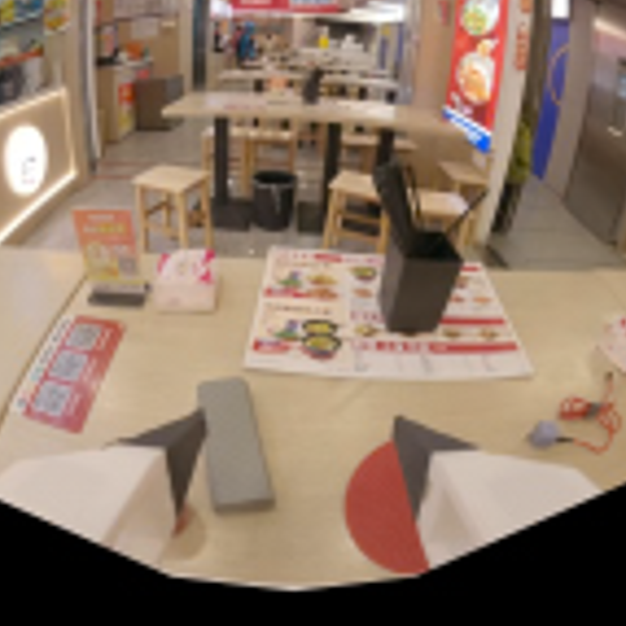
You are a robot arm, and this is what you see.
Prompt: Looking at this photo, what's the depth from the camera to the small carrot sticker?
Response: I can't tell, because I don't see any small carrot sticker.

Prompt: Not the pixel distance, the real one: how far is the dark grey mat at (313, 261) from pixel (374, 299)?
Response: I can't tell, because I don't see any dark grey mat.

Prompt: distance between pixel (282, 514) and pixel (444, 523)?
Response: The actual distance between pixel (282, 514) and pixel (444, 523) is close to 30.2 cm.

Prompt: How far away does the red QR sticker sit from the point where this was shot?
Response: The estimated depth of the red QR sticker from the camera is 43.6 cm.

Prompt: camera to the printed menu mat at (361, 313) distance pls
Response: In camera coordinates, the printed menu mat at (361, 313) has a depth of 58.7 cm.

